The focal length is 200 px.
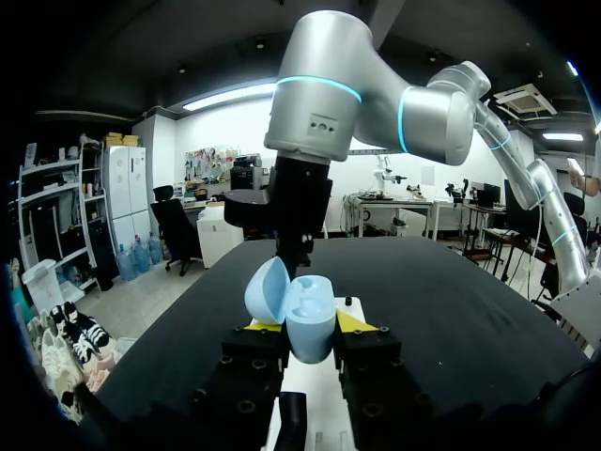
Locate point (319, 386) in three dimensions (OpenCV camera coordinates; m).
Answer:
(0.005, 0.147, 0.154)

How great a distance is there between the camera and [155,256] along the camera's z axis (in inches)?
87.63

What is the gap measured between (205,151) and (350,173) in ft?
8.282

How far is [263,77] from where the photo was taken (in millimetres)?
2206

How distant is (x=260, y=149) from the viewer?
287.0 cm

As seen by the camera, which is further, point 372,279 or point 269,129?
point 372,279

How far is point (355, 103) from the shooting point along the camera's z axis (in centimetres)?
16.4

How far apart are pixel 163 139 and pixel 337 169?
3.228 meters

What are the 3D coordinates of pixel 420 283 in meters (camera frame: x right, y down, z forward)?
(0.216, 0.095, 0.356)

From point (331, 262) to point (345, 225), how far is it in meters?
2.683

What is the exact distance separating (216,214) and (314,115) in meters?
2.145

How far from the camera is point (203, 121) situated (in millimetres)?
2768

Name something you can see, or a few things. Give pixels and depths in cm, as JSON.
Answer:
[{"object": "open earbud case", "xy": [310, 324], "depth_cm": 8.6}]

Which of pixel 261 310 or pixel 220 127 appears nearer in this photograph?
pixel 261 310

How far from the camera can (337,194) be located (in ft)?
9.812

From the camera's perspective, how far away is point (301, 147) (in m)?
0.168

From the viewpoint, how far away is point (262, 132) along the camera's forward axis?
2813 mm

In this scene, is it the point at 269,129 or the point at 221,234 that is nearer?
the point at 269,129
